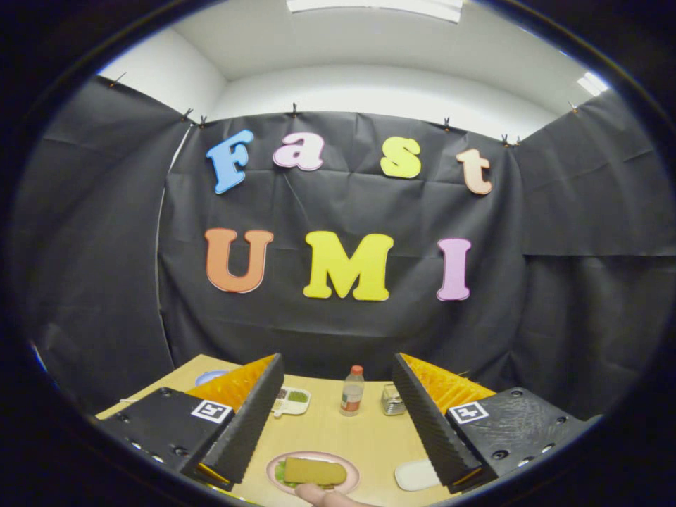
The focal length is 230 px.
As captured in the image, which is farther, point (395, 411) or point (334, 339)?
point (334, 339)

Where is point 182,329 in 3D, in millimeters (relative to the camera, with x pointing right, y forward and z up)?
(-759, 839, -410)

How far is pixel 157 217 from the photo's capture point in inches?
31.29

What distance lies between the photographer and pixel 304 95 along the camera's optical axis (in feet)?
3.020

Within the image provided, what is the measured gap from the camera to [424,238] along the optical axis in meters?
0.911

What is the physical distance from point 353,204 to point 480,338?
0.928 meters

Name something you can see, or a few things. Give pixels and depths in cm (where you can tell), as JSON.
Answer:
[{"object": "small glass jar", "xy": [392, 401]}, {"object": "wooden table", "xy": [355, 440]}, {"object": "white tray", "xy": [416, 474]}, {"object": "pink-rimmed plate", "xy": [348, 468]}, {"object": "blue-rimmed dish", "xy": [209, 377]}, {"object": "red cap", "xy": [357, 370], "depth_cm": 52.3}]

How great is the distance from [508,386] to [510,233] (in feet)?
3.017

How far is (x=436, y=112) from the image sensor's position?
89.7 cm

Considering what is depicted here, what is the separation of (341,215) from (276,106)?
0.793 m

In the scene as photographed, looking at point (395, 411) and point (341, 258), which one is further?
point (341, 258)

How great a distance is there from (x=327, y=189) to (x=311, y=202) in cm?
9.2

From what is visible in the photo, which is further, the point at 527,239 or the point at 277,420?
the point at 527,239

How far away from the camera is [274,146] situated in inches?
36.14

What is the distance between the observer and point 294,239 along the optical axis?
918 millimetres

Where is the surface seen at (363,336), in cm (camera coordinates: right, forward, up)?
(10.5, 89.2, -40.2)

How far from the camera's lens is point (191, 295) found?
847mm

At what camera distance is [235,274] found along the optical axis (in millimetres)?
894
